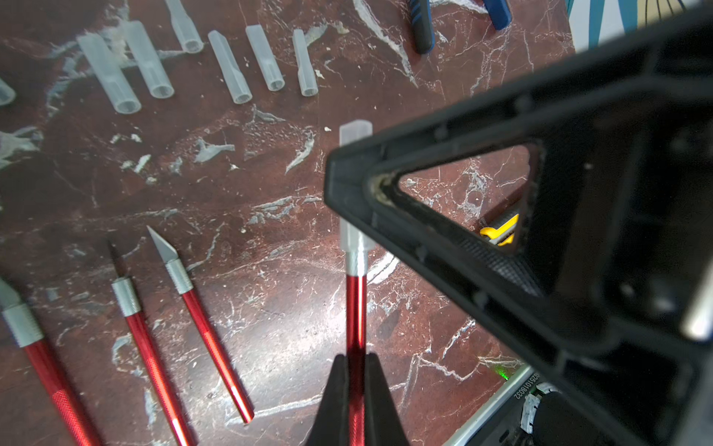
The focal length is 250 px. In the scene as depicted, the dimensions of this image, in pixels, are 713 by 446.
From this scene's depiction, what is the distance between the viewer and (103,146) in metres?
0.147

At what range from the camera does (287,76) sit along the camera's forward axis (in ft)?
0.617

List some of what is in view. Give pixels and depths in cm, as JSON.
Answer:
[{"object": "red-handled carving knife", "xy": [355, 308], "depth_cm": 9.0}]

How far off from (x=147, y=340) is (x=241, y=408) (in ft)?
0.238

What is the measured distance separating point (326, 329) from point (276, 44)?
0.207 meters

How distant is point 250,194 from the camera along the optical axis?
7.00 inches

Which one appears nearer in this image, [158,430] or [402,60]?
[158,430]

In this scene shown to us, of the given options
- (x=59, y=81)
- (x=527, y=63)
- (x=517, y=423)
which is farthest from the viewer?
(x=527, y=63)

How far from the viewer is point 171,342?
159mm

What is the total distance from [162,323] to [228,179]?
0.313 feet

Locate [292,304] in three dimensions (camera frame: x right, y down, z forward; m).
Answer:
(-0.047, 0.058, 0.189)

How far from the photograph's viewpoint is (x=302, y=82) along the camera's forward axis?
18.4cm

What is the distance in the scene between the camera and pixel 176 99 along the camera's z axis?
0.528ft

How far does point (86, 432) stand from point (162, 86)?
0.190 m

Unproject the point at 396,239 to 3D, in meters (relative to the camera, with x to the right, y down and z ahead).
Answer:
(0.011, 0.004, 0.063)

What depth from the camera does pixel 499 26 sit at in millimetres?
269

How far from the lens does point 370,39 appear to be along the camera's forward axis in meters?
0.215

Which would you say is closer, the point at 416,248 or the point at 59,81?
the point at 416,248
